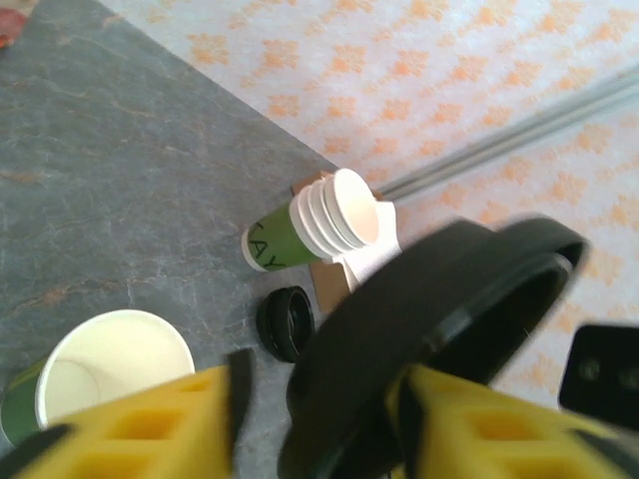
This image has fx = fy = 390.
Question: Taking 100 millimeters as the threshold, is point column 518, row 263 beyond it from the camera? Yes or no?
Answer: No.

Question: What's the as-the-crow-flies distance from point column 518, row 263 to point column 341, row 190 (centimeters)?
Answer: Somewhere around 34.6 centimeters.

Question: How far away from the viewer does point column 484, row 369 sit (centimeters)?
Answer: It's 12.2 centimeters away.

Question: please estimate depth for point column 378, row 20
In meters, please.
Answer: The depth is 0.503 meters.

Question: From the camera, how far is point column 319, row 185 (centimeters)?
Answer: Close to 41.8 centimeters.

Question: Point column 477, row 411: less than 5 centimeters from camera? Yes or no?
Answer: No.

